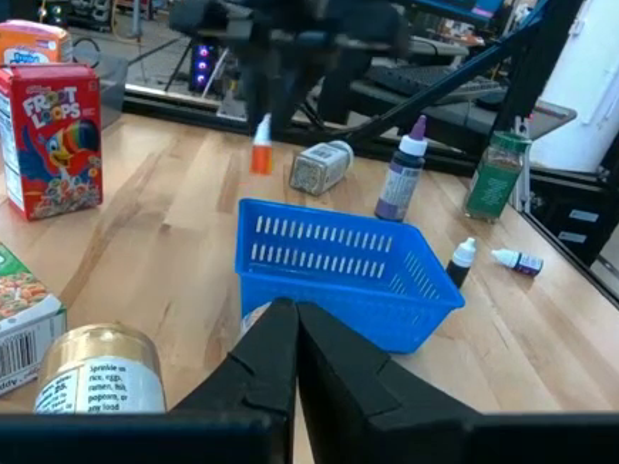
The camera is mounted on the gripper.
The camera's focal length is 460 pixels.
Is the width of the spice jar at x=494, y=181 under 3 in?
yes
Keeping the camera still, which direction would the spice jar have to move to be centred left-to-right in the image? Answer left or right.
left
